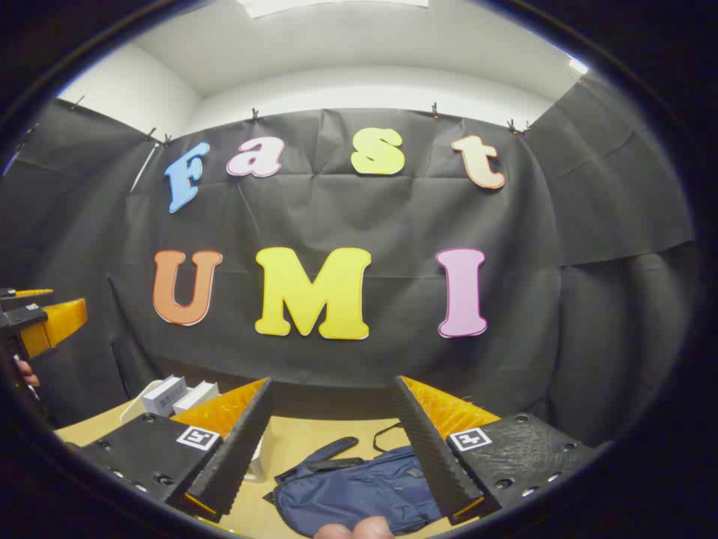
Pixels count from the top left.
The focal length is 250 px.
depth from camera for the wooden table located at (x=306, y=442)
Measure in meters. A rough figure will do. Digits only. 0.58
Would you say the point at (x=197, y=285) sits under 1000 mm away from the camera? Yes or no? Yes
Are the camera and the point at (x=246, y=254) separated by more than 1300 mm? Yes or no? No
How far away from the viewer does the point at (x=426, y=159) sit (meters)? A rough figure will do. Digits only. 0.83
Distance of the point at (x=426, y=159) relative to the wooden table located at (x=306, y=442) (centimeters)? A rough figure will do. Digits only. 118
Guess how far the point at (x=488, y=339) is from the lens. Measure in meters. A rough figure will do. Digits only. 0.70
